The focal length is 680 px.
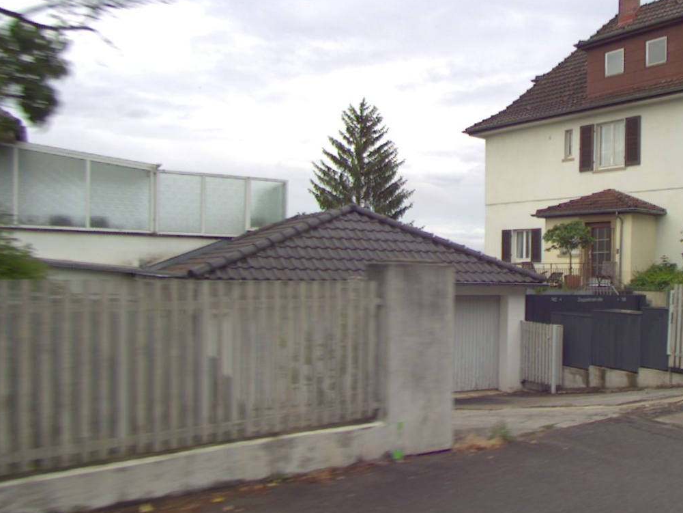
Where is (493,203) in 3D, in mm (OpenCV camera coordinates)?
(6238, -2109, 27234)

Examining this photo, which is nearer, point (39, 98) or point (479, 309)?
point (39, 98)

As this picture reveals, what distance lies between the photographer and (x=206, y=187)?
59.0 feet

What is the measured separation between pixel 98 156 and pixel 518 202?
51.2 feet

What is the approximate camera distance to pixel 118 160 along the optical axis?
677 inches

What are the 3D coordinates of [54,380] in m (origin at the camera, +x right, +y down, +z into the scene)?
(-1.54, 0.65, 3.87)

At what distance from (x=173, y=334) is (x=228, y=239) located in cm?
1364

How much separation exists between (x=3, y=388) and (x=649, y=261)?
20446mm

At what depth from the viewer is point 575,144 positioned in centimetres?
2386

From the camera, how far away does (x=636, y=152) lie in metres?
21.8

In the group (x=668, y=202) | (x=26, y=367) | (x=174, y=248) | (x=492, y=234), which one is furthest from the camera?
(x=492, y=234)

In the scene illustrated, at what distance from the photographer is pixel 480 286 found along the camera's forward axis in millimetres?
13735

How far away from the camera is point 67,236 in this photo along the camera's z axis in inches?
657

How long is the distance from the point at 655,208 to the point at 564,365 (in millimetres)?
9624

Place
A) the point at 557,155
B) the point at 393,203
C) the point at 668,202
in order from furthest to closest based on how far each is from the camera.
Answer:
the point at 393,203 → the point at 557,155 → the point at 668,202

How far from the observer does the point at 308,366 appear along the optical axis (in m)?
4.73

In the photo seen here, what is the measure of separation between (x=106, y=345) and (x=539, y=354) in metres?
11.0

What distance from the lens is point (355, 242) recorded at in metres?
13.3

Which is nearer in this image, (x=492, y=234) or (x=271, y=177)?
(x=271, y=177)

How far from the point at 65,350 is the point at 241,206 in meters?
14.3

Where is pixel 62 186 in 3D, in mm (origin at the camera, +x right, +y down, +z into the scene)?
(-6413, -1538, 16722)

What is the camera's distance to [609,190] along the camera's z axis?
22463mm

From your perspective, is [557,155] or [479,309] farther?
[557,155]
